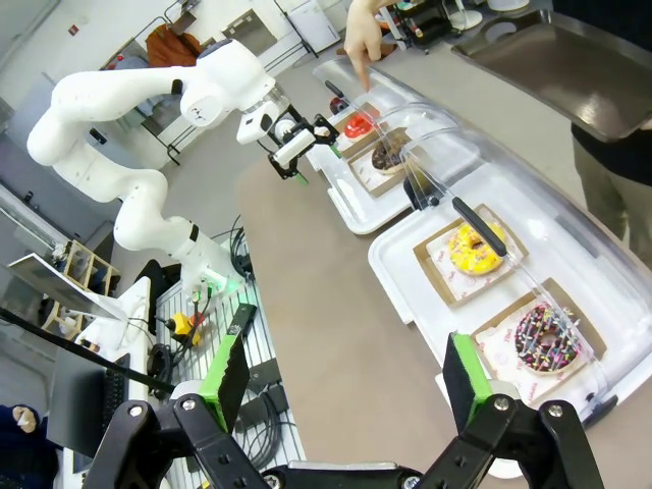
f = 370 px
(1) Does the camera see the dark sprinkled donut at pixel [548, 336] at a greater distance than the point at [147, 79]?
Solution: No
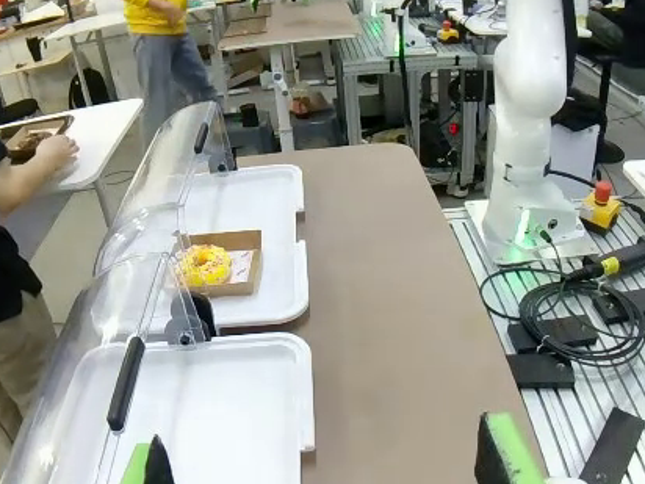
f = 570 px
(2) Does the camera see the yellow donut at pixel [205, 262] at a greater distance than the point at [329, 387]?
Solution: Yes
